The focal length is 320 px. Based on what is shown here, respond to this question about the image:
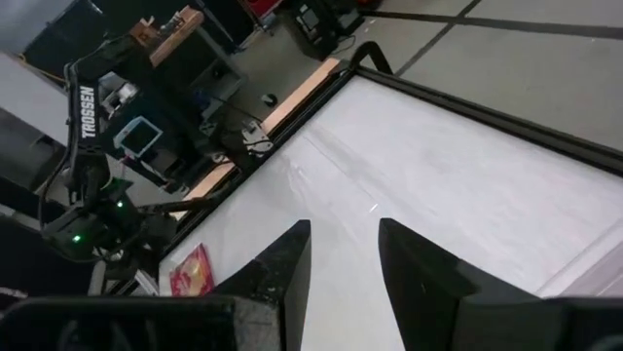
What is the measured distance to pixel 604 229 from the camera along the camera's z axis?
0.337 metres

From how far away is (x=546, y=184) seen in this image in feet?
1.309

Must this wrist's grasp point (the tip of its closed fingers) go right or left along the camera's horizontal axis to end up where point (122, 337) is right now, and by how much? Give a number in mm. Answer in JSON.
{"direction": "left", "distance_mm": 33}

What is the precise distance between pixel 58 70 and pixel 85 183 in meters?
4.393

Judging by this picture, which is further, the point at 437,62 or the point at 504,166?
the point at 437,62

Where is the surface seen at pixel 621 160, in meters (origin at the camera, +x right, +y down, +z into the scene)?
(0.355, -0.020, 0.357)

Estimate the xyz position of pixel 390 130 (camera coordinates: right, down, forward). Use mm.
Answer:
(156, -94, 627)

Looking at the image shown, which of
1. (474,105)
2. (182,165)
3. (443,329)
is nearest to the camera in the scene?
(443,329)

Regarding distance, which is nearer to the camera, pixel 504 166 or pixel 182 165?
pixel 504 166

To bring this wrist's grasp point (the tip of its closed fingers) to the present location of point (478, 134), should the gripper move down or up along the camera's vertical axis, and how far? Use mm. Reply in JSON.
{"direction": "up", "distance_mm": 88}

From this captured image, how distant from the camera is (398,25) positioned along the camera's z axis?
2.557m

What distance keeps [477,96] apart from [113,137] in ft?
8.687

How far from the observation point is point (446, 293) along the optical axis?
61 mm

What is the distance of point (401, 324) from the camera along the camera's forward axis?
8.5 cm

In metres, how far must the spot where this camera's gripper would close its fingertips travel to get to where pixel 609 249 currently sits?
0.375

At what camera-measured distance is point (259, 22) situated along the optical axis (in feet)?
14.623

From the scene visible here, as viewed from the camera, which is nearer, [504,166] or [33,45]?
[504,166]

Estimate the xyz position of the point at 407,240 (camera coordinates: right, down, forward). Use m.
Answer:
(0.026, 0.017, 0.085)

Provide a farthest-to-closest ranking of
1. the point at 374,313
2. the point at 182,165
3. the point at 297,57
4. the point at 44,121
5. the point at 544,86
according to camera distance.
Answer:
the point at 44,121 > the point at 297,57 > the point at 182,165 > the point at 544,86 > the point at 374,313

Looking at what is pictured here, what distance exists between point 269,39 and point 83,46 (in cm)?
227.3

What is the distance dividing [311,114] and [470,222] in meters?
0.508

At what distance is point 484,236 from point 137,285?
82.9 cm

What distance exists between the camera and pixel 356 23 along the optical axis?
299.7 cm

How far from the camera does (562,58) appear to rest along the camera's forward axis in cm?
147.9

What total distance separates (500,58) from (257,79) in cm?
270.4

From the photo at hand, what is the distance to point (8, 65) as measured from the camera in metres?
3.809

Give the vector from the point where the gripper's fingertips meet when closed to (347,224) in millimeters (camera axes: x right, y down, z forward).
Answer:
(50, 64, 441)
